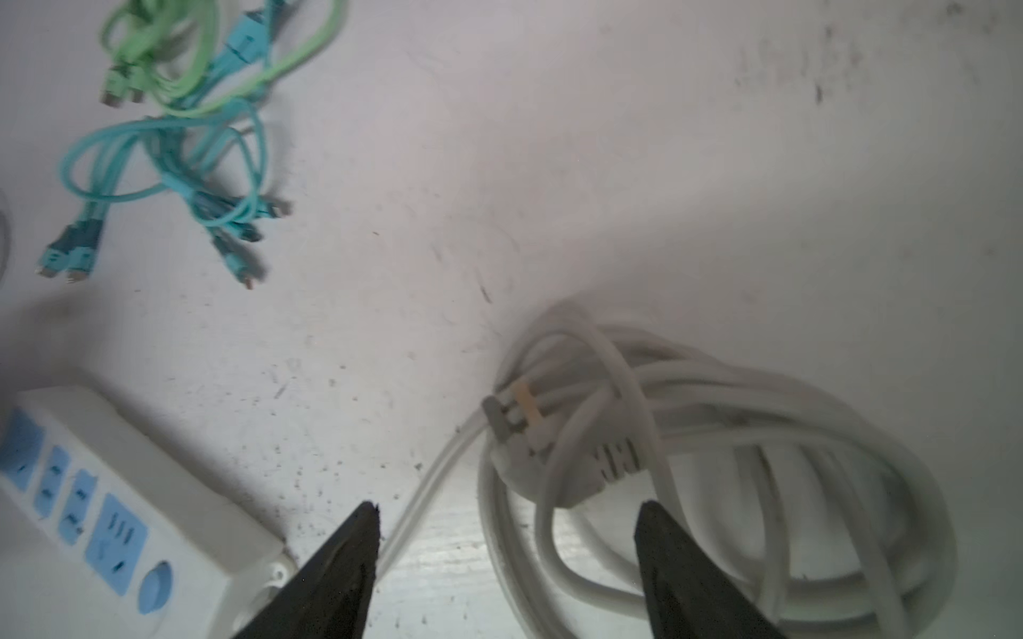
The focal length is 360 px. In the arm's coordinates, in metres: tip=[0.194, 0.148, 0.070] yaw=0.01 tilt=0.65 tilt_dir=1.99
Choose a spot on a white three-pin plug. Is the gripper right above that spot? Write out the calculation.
White three-pin plug: at (524, 467)
Spot straight below the gripper: (532, 480)
Gap right in the picture ≈ -0.002 m
Gap up in the picture ≈ 0.004 m
Picture right, in the arm's axes = (cos(yaw), sin(yaw)) = (cos(0.01), sin(0.01)) = (1.000, 0.010)
Picture up, in the arm's axes = (-sin(yaw), cos(yaw)) = (-0.010, 1.000)
Move = gap right * picture right + gap up * picture up = -0.002 * (1.000, 0.010) + 0.004 * (-0.010, 1.000) = (-0.002, 0.004) m
Target = tip + move = (0.194, 0.148) + (-0.002, 0.004) = (0.192, 0.152) m
Length of the move = sqrt((-0.002)^2 + 0.004^2) = 0.004 m
Lined up (within 0.02 m)? 0.004 < 0.02, so yes
